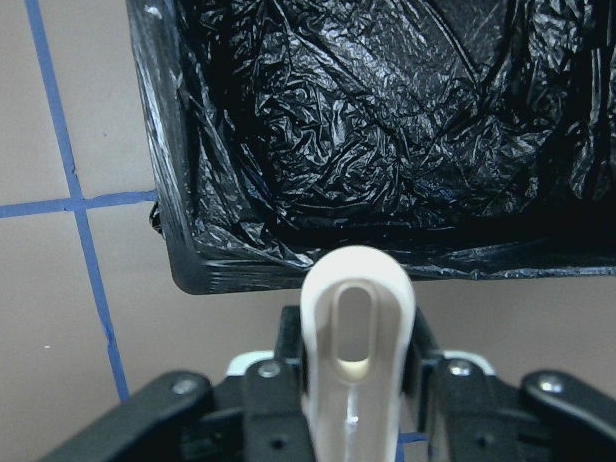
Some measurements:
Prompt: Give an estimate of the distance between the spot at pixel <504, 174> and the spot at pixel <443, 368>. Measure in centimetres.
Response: 26.9 cm

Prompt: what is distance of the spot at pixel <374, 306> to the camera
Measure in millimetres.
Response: 139 mm

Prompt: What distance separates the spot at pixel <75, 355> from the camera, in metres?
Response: 0.402 m

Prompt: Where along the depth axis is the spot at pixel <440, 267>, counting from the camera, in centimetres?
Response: 28.3 cm

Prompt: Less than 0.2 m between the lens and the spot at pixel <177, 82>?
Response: nope

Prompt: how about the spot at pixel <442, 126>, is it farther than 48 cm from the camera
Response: nope

